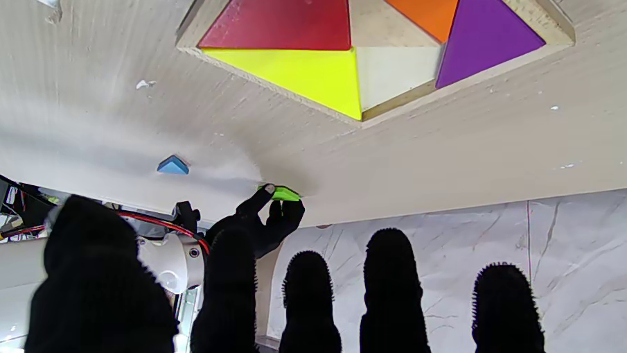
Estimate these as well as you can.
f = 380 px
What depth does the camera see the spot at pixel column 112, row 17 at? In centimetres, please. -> ~24.2 centimetres
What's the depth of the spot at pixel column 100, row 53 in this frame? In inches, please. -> ~11.0 inches
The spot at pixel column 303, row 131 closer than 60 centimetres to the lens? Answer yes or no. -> yes
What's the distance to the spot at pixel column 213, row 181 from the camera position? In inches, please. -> ~23.1 inches
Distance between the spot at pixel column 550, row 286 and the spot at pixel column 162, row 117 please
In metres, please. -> ~0.527 metres
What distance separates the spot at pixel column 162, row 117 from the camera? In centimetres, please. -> ~37.6 centimetres
